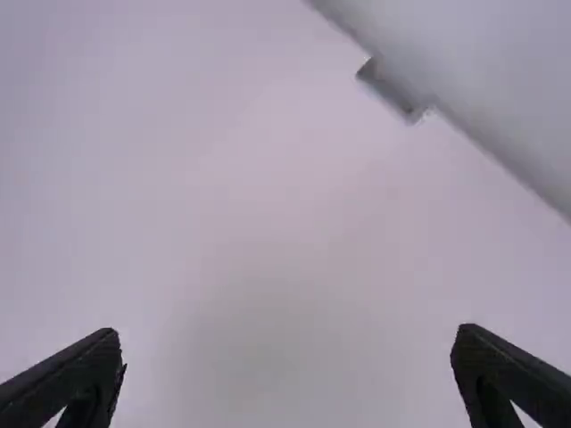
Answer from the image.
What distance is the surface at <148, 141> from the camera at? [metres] ~0.249 m
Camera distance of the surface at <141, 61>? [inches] ~10.5 in
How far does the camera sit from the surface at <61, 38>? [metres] ~0.259 m
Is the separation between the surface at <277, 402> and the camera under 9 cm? No
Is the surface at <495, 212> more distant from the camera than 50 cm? No
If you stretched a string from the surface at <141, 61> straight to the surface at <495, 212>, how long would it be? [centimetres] ~30.5 cm
